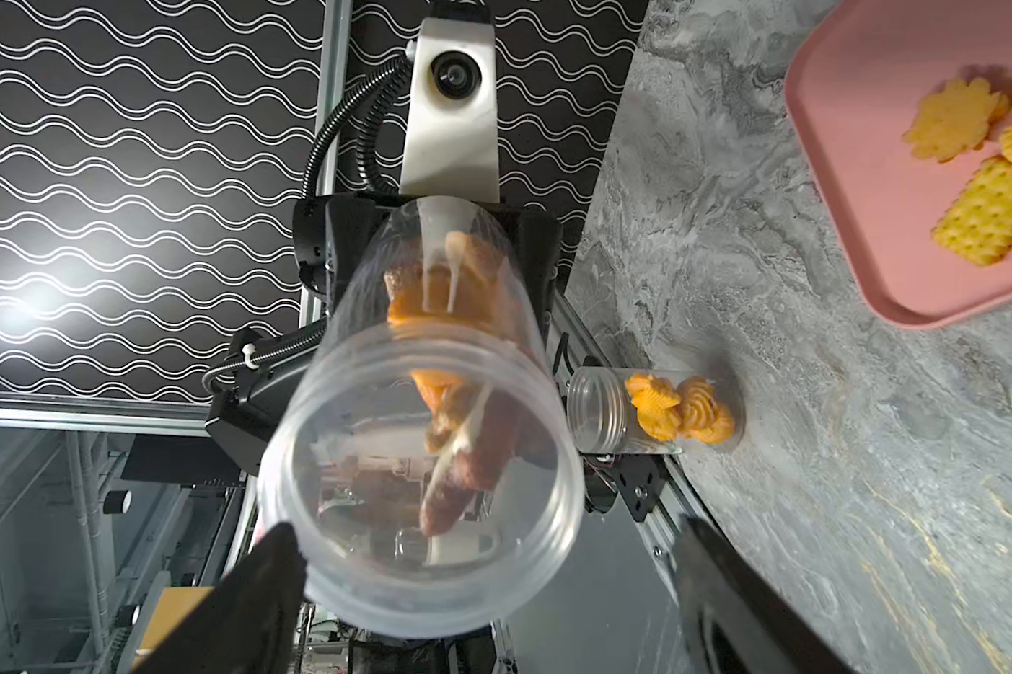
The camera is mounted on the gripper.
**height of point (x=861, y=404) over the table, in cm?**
0.0 cm

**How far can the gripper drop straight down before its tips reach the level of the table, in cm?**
28.3 cm

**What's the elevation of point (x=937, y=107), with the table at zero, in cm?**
1.9 cm

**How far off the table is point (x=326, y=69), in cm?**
38.9 cm

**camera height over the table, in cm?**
31.5 cm

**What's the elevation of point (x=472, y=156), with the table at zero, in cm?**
27.4 cm

